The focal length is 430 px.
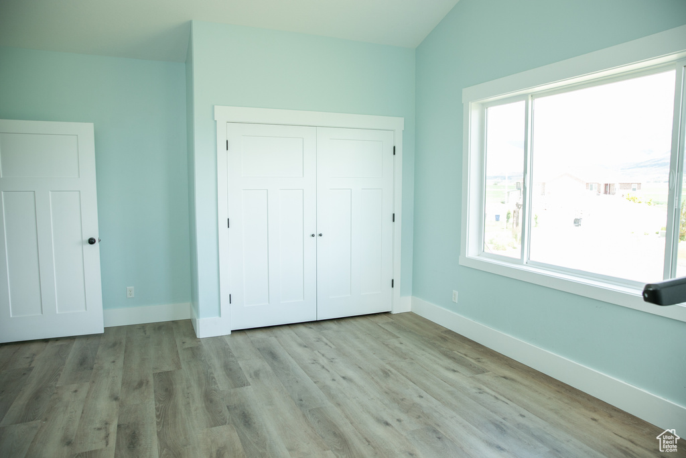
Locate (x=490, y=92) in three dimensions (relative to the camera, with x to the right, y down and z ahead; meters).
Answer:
(1.20, -1.12, 3.49)

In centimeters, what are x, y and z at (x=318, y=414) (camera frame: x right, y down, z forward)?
(-15, 110, 254)

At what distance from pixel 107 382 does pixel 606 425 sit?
10.4ft

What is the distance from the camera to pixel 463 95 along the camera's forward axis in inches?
149

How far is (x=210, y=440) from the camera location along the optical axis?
2.28 m

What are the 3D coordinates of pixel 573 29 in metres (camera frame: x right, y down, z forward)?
(1.50, -1.30, 2.79)

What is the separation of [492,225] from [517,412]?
1.65m

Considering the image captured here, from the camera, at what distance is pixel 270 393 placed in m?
2.80

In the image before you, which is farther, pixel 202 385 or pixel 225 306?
pixel 225 306

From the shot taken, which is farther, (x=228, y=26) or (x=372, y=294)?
(x=372, y=294)

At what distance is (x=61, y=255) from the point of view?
379 cm

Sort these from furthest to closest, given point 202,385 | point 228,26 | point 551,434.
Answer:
point 228,26 → point 202,385 → point 551,434

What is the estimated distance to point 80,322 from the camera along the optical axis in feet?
12.7

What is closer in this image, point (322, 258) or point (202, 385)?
point (202, 385)

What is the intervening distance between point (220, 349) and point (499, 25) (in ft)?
11.4

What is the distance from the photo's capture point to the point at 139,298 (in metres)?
4.29

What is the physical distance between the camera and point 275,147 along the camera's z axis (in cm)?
398

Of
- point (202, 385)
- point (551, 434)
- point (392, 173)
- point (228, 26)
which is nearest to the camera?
point (551, 434)

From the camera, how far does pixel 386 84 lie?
438 centimetres

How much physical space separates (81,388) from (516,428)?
109 inches

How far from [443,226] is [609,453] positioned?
233 centimetres

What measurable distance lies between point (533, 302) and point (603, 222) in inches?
29.3

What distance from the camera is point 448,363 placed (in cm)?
326
